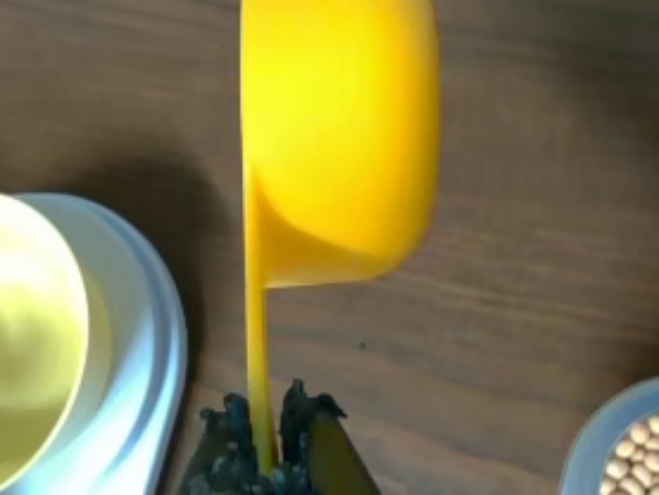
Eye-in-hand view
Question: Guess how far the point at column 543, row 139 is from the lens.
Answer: 35.0 cm

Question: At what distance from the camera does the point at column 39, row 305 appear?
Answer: 32.0 cm

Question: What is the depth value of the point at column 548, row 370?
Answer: 32.6 cm

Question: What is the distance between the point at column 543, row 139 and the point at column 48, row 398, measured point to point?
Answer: 24.1 cm

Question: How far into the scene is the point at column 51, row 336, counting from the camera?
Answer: 32.1 cm

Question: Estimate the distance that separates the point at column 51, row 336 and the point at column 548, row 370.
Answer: 20.6 cm

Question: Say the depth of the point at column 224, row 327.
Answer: 35.0 cm

